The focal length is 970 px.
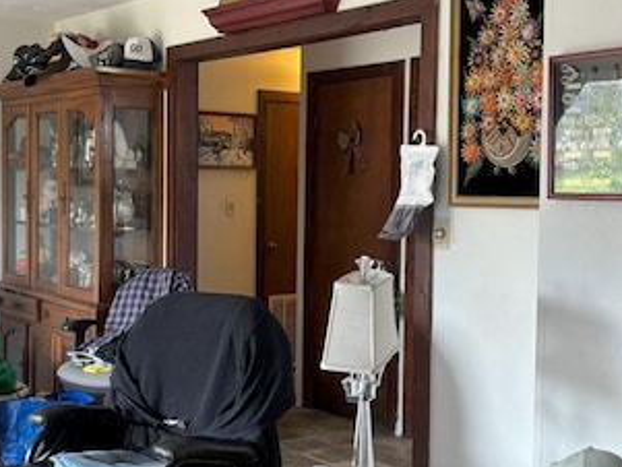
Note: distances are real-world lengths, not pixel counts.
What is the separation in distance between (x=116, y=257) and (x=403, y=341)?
4.92 ft

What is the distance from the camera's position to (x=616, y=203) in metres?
2.66

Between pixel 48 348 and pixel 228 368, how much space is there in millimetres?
2268

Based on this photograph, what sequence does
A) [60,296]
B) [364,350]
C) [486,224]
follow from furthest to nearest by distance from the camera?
[60,296] > [486,224] > [364,350]

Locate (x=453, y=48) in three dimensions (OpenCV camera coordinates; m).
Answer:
(0.48, -0.63, 3.35)

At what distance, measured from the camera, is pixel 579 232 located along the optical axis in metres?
2.75

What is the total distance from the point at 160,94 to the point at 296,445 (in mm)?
1921

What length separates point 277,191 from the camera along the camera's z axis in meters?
5.87

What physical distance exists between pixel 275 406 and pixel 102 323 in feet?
6.22

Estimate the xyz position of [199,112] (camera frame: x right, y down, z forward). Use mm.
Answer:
(-607, -654, 5213)

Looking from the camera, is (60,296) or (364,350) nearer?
(364,350)

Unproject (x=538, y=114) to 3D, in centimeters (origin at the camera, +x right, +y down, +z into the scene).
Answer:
(71, -37, 309)

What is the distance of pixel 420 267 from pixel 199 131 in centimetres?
205

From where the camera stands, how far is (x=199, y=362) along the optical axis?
328 cm

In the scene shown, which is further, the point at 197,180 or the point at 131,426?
the point at 197,180

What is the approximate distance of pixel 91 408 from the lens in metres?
3.32

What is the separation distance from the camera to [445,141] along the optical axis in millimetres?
3421

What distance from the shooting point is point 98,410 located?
131 inches

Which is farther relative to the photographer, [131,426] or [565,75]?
[131,426]

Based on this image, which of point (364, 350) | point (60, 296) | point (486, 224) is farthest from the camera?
point (60, 296)

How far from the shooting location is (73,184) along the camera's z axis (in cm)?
504

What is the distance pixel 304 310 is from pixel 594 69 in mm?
3160

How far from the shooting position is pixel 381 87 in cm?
515
